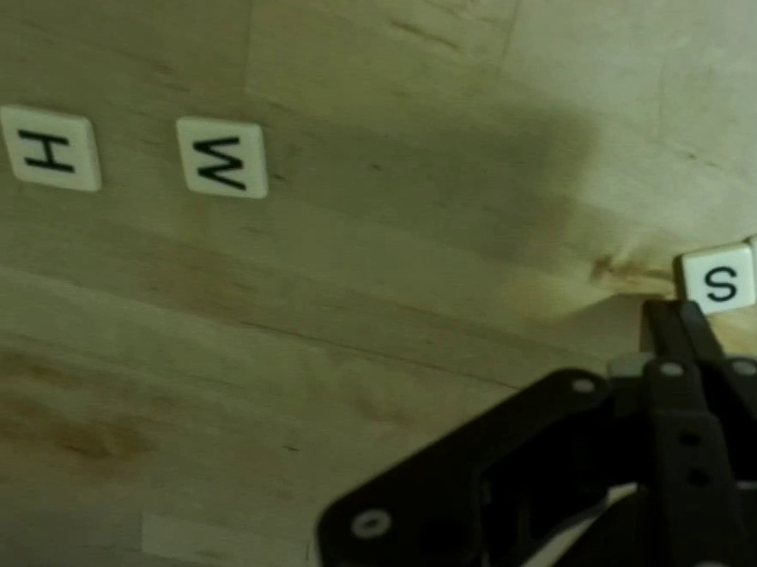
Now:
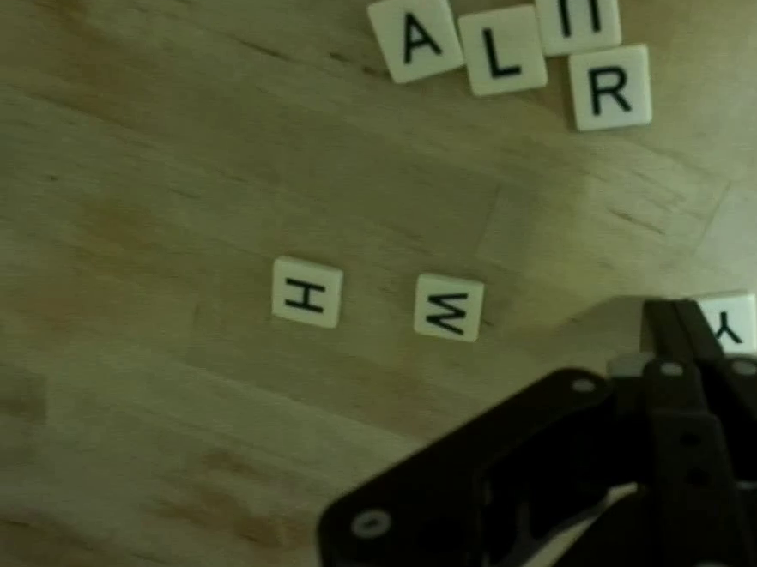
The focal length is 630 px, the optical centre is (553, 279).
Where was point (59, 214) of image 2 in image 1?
out of view
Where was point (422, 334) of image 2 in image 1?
[200, 193]
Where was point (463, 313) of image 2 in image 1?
[240, 162]
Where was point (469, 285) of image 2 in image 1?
[240, 127]
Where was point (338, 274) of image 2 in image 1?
[82, 122]
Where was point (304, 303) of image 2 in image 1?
[48, 161]
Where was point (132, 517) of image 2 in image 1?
out of view
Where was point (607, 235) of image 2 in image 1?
[393, 54]
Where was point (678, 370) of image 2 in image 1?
on the gripper
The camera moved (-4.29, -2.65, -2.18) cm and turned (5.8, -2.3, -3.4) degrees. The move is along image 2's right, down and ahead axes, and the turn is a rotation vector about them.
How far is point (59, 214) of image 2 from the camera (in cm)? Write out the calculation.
Same point in image 1: out of view, so can't triangulate
Estimated depth ~ 17.8 cm
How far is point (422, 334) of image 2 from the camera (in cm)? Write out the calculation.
Same point in image 1: (200, 193)
Lens distortion: small
With the camera's turn undone = (200, 193) rotated by (-5.8, 2.3, 3.4) degrees = (239, 239)
Parallax in x = 239 - 422 = -183 px
Pixels from centre = 239 - 553 = -314 px
Depth = (focal length * move right - pixels from centre * move ahead) / parallax = (630 * (-4.29) - (-314) * (-2.18)) / (-183) = (-2702.7 - 684.52) / (-183) = -3387.22 / (-183) = 18.5 cm
